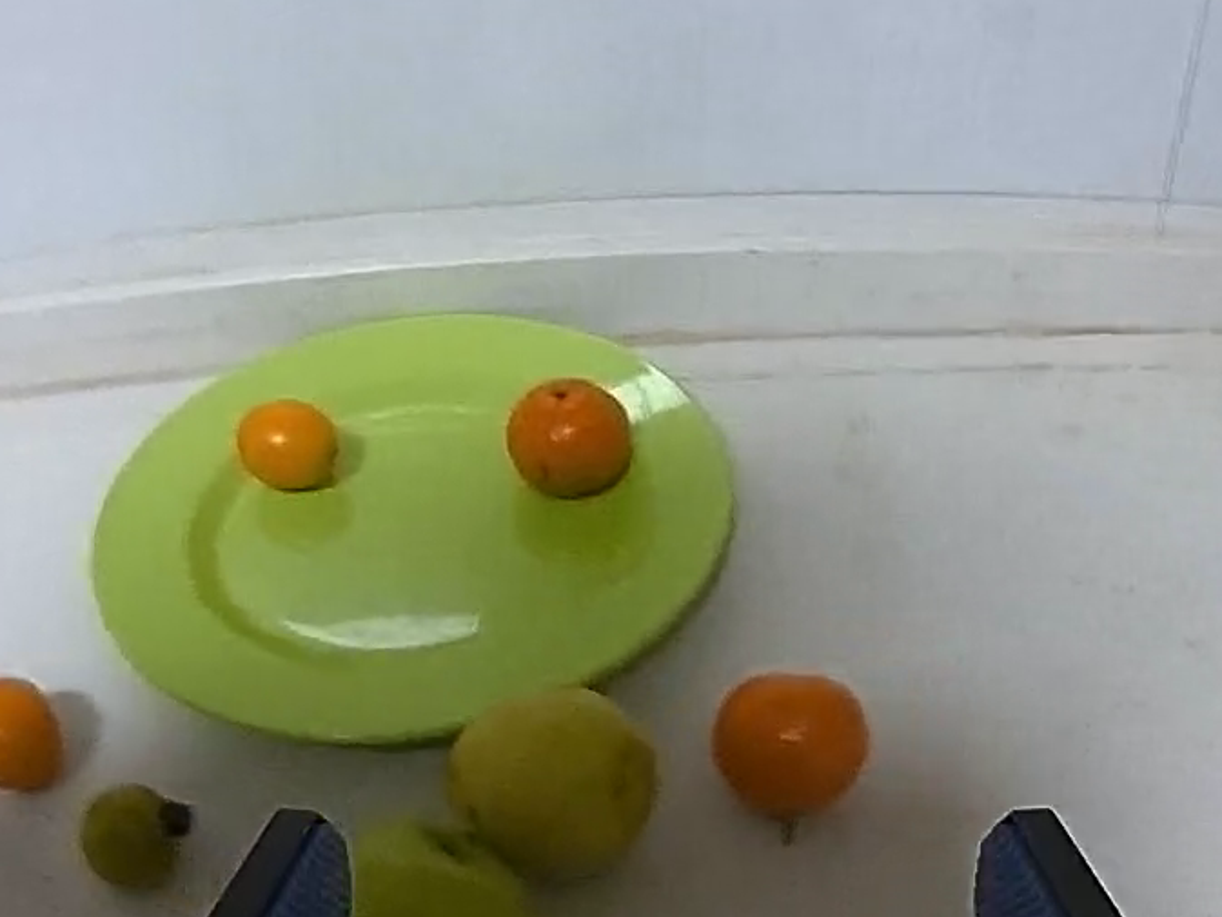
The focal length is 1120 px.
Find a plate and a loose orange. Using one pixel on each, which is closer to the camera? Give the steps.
Plate: at (394, 654), depth: about 33.2 cm
Loose orange: at (788, 745), depth: about 27.6 cm
Depths: 27.6 < 33.2
Closer: loose orange
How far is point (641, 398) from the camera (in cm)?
41.2
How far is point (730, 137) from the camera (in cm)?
43.8
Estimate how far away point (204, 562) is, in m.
0.359
